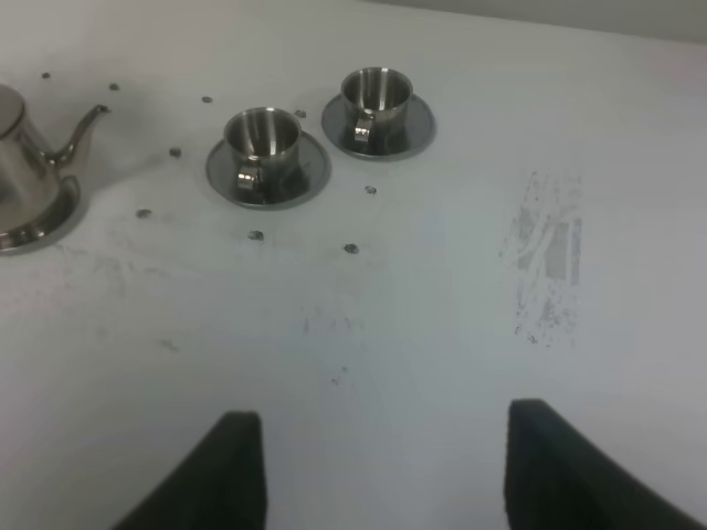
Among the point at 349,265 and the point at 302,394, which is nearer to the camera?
the point at 302,394

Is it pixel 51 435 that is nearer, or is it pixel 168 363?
pixel 51 435

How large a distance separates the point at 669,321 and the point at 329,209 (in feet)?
0.80

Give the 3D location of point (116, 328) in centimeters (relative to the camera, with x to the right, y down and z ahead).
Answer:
(-15.0, 3.8, 42.9)

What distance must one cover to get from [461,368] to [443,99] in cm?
27.9

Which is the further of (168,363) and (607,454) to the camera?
(168,363)

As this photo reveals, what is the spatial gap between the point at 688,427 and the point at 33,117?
0.55 metres

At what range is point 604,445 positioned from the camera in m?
0.38

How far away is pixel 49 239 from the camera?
1.565ft

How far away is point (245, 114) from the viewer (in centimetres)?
50.9

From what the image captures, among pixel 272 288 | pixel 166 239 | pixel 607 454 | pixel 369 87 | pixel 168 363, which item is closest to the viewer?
pixel 607 454

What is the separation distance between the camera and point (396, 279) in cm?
45.5

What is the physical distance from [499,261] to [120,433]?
0.27m

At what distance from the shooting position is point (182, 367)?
1.345 ft

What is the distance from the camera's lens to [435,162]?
535 mm

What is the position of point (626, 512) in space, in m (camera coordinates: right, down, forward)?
(0.033, 0.029, 0.080)

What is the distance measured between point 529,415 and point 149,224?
423 mm

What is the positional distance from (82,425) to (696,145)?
1.650ft

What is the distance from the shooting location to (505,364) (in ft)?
1.35

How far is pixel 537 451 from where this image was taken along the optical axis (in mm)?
99

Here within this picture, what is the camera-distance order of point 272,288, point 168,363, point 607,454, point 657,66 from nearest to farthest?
point 607,454 < point 168,363 < point 272,288 < point 657,66

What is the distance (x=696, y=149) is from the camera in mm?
545

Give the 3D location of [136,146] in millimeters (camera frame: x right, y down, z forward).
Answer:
(-175, -100, 546)
